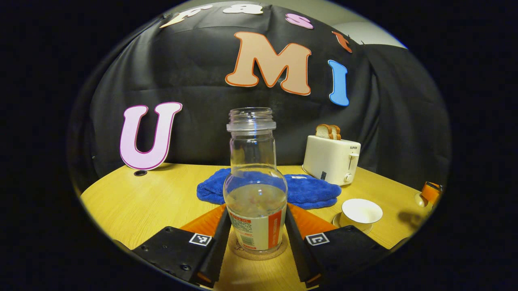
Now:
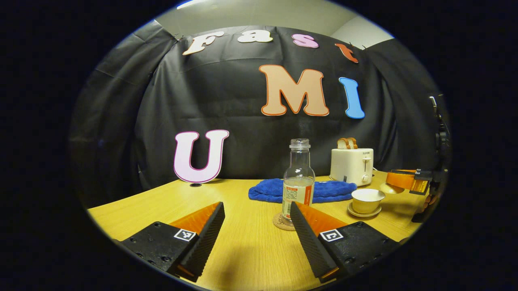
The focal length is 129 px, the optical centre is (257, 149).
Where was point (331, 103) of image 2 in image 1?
[315, 83]
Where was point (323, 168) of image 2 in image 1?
[295, 156]
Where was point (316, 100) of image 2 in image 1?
[298, 76]
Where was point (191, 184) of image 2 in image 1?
[136, 172]
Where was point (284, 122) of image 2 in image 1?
[253, 96]
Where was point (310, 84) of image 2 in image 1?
[294, 58]
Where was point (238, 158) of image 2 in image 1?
[192, 138]
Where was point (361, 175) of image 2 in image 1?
[344, 173]
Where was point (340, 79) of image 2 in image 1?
[329, 61]
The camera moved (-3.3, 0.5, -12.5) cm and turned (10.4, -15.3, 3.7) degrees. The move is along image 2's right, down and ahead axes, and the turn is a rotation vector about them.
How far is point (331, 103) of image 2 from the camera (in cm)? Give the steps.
Match in image 1: (315, 83)
Lens distortion: too large to triangulate
Depth ≈ 57.2 cm
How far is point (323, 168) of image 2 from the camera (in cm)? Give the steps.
Match in image 1: (295, 156)
Lens distortion: too large to triangulate
Depth ≈ 59.2 cm
